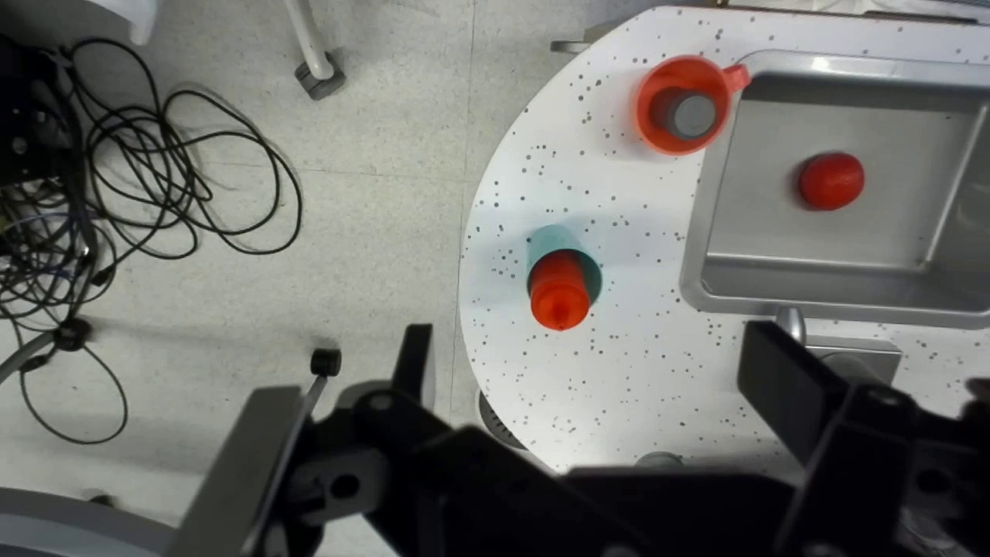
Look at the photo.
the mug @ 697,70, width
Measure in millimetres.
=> It measures about 57 millimetres.
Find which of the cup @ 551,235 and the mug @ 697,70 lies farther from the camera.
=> The cup is more distant.
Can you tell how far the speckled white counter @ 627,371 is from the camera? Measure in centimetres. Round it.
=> About 46 centimetres from the camera.
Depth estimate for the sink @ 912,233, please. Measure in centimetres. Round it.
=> 47 centimetres, roughly.
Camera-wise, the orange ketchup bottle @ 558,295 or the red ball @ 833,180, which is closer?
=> Going with the orange ketchup bottle.
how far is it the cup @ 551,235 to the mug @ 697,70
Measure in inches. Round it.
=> It comes to 5 inches.
